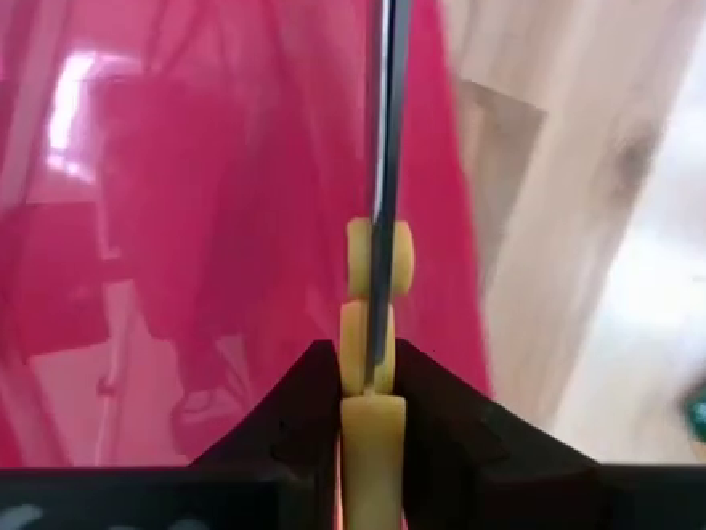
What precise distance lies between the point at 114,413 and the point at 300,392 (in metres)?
0.079

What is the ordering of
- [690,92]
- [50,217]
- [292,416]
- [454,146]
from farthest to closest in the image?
1. [690,92]
2. [454,146]
3. [50,217]
4. [292,416]

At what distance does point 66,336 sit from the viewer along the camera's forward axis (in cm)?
12.4

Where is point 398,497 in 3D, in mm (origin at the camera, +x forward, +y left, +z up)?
(79, -7, -35)

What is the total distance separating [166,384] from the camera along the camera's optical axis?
13.6 cm

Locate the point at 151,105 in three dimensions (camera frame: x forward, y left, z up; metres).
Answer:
(0.125, 0.050, 0.040)

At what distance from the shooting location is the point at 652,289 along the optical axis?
0.622 feet

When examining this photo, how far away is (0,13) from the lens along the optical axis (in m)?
0.112

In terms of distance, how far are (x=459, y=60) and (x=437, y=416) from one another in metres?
0.115

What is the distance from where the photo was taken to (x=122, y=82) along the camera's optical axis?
123 mm

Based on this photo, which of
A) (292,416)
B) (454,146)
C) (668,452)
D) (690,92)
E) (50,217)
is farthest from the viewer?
(668,452)

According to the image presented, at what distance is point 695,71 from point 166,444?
20.1 cm

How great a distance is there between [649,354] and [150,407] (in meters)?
0.171

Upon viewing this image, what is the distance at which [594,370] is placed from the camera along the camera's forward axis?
0.618 feet

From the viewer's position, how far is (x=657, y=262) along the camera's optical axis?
188mm

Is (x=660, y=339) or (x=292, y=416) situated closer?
(x=292, y=416)

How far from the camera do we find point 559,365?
18.3 centimetres

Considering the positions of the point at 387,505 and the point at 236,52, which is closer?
the point at 387,505

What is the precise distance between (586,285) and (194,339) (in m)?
0.129

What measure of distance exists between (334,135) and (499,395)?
0.337ft

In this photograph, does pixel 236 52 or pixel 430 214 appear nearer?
pixel 236 52

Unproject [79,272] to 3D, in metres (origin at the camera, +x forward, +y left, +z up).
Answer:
(0.122, 0.067, -0.002)

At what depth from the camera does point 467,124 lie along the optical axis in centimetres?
15.7
